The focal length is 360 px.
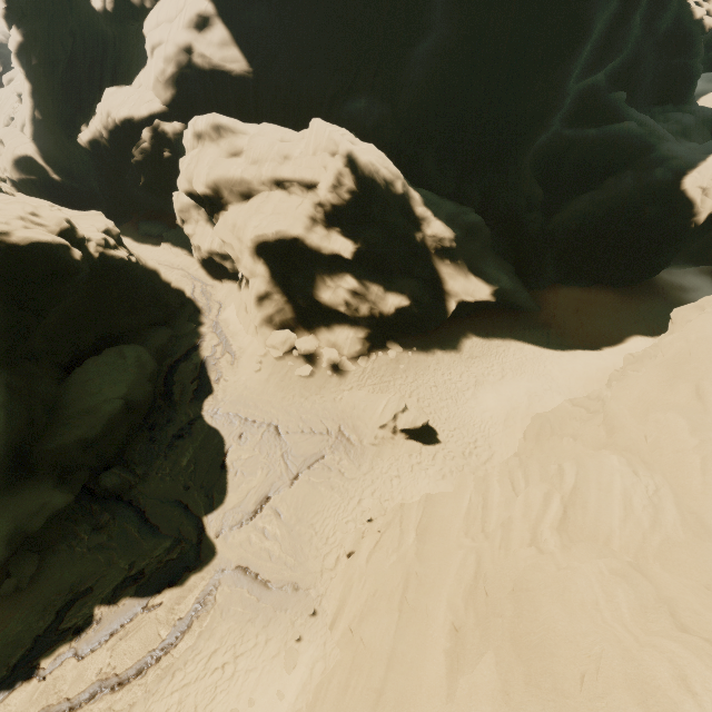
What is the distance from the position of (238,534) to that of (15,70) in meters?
67.1

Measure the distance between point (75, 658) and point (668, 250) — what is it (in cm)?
4072

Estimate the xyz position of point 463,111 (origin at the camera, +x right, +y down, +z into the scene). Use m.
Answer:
(8.67, -19.73, 28.77)

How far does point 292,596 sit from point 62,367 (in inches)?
612

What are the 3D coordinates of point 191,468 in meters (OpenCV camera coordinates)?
(-7.38, 5.07, 16.00)

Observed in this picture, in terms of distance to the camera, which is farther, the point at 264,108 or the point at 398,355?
the point at 264,108

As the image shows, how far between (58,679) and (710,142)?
50167 millimetres

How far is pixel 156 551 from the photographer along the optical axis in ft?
43.6

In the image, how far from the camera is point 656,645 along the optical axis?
5137mm

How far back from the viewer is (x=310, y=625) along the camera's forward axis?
11969mm

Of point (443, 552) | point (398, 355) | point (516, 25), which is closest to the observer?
point (443, 552)

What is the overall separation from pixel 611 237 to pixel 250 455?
3181 centimetres

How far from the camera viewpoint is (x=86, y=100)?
107ft

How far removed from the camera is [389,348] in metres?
23.8

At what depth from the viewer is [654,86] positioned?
3819 centimetres

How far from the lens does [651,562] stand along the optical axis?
874cm

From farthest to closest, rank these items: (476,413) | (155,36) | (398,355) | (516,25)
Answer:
1. (155,36)
2. (516,25)
3. (398,355)
4. (476,413)

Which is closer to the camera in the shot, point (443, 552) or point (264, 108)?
point (443, 552)

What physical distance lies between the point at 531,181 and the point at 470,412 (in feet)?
79.1

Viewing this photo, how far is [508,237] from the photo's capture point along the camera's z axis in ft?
108

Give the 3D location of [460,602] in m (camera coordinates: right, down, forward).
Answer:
(2.95, 6.99, 10.09)

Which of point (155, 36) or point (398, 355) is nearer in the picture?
point (398, 355)

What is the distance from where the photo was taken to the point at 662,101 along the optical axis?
1549 inches
